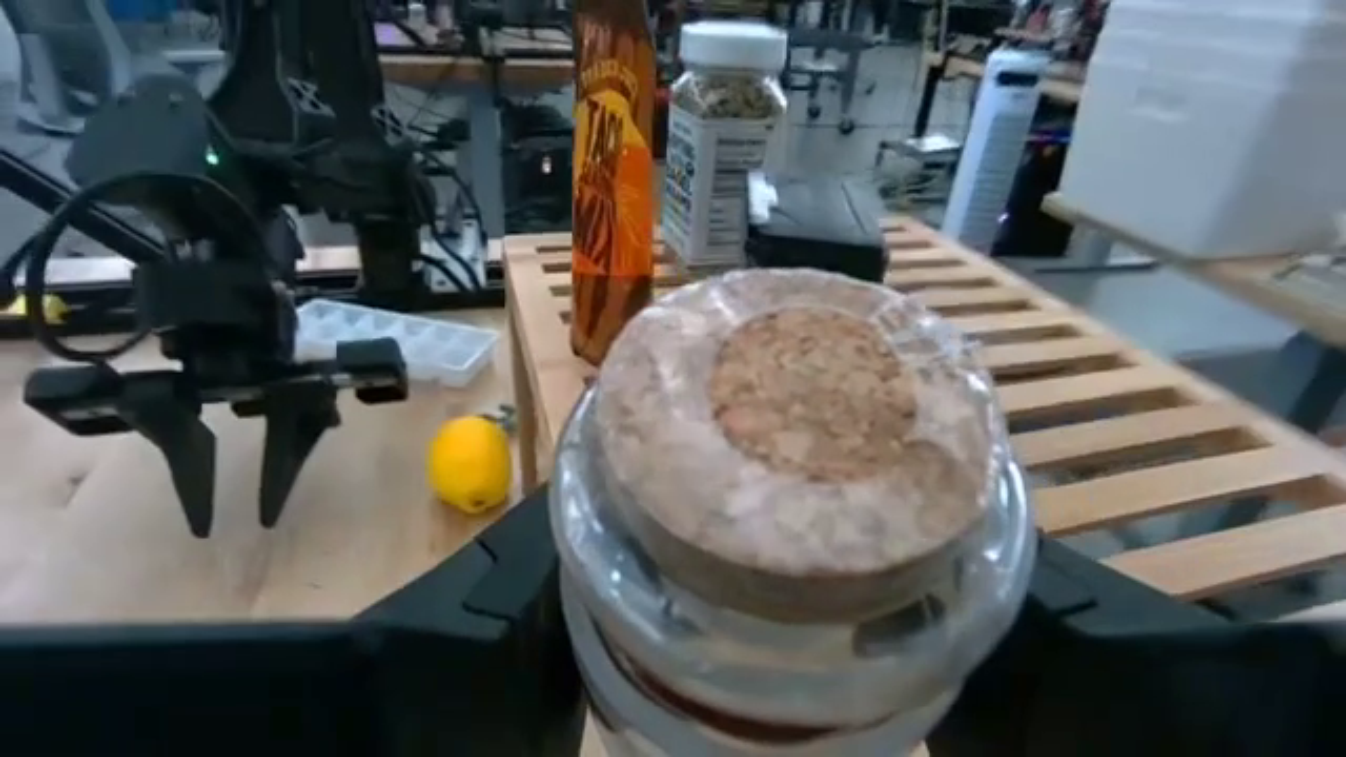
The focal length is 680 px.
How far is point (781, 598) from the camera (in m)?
0.052
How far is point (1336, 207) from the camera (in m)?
0.897
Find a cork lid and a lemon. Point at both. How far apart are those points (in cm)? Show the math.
Cork lid: pixel (802, 432), depth ≈ 5.7 cm
Lemon: pixel (470, 469), depth ≈ 39.8 cm
Gap in the image plane ≈ 13.8 cm
Depth gap = 39.8 − 5.7 = 34.1 cm
Total distance = √(gap in the image plane² + depth gap²) = √(13.8² + 34.1²) = 36.8 cm
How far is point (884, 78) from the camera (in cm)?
470.1
